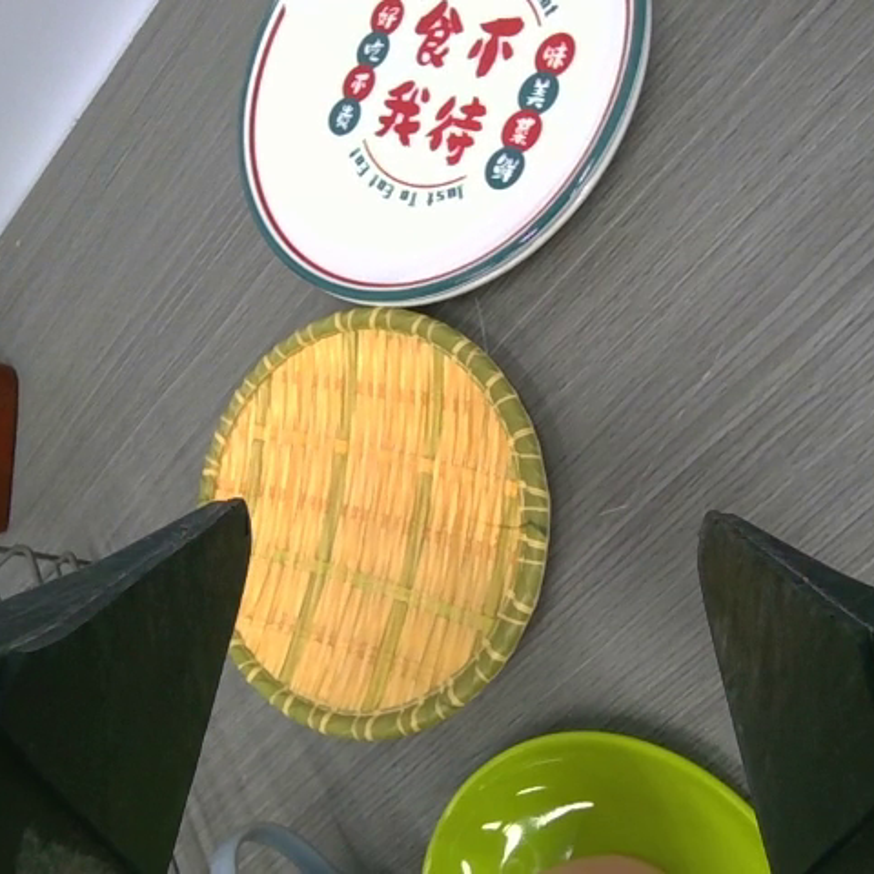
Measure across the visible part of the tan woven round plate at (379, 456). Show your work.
True span: about 17.7 cm
Edge pixels: (338, 313), (421, 729)
Span in pixels = sqrt((421 - 338)^2 + (729 - 313)^2) = 424 px
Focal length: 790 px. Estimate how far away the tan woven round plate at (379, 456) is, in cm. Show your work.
Depth = focal length * true span / span in pixels = 790 * 17.7 / 424 = 33.0 cm
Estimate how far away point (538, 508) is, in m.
0.292
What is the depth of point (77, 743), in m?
0.089
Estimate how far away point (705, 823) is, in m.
0.261
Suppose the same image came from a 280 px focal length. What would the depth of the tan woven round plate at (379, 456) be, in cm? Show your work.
Depth = focal length * true span / span in pixels = 280 * 17.7 / 424 = 11.7 cm
